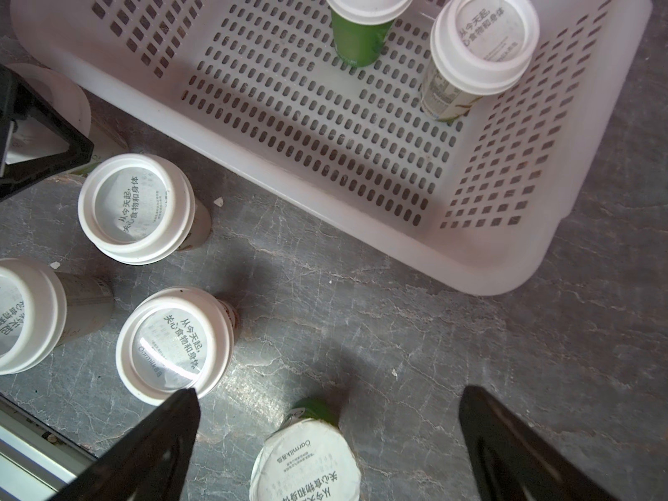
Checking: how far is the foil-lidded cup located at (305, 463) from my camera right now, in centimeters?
around 18.7 centimeters

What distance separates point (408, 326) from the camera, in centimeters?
around 26.1 centimeters

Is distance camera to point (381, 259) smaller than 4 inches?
no

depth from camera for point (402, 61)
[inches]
around 10.9 inches

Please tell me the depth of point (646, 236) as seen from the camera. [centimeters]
around 27.6 centimeters

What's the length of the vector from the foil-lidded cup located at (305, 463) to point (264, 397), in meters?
around 0.078 meters

